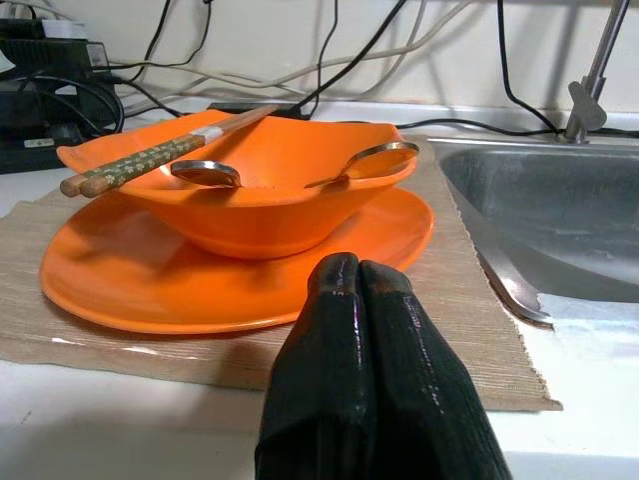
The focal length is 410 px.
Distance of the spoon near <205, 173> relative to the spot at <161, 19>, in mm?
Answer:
Looks like 529 millimetres.
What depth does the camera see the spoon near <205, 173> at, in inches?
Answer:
Approximately 6.5 inches.
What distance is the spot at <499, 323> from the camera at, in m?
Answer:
I'd estimate 0.193 metres.
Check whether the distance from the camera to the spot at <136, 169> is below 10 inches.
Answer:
yep
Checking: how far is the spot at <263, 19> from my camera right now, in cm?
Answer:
About 56.7 centimetres from the camera.
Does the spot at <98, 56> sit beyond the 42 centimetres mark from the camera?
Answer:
yep
